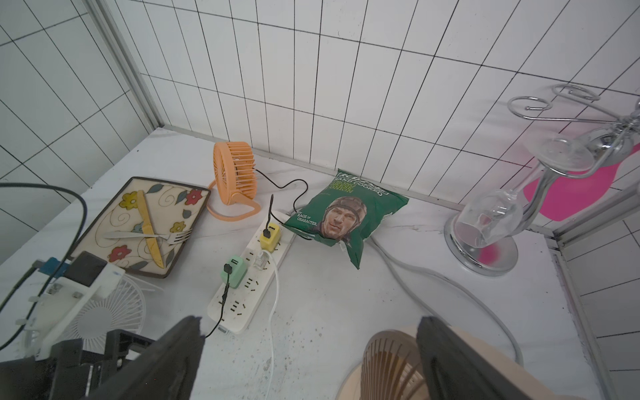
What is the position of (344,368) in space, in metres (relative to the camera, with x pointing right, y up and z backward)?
(0.052, -0.263, -0.373)

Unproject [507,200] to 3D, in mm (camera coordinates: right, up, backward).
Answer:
(291, -1, -335)

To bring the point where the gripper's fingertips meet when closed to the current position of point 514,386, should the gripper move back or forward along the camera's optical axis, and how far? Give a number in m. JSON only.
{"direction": "back", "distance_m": 0.034}

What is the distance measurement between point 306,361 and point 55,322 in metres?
0.320

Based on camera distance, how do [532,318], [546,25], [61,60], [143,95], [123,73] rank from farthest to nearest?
[143,95], [123,73], [61,60], [532,318], [546,25]

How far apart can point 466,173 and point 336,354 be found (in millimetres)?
474

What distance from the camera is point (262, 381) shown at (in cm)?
35.8

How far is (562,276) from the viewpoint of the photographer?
50.3 cm

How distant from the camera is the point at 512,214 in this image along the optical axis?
33.8 cm

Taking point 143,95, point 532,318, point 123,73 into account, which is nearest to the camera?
point 532,318

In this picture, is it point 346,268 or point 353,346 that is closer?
point 353,346

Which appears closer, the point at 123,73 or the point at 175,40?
the point at 175,40

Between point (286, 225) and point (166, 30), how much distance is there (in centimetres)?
51.9

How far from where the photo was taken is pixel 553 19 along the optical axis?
0.327 metres

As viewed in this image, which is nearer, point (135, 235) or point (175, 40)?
point (135, 235)

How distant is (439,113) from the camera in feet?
1.535

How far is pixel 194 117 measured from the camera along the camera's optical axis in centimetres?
69.5

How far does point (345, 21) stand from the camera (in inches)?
16.16

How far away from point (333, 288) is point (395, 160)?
33.8cm

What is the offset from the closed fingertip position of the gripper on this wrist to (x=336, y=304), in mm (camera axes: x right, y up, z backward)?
(44, -138, -336)

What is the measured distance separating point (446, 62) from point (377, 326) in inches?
18.37

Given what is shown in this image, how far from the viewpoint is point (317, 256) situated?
48.7cm

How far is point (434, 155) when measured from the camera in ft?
1.750

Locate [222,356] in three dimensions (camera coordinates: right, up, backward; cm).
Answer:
(-15.2, -24.4, -37.4)

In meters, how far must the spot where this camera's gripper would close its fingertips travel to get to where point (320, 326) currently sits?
0.354

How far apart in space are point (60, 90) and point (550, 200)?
1021 millimetres

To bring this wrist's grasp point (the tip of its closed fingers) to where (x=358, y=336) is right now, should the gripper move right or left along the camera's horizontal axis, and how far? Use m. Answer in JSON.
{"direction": "right", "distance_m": 0.079}
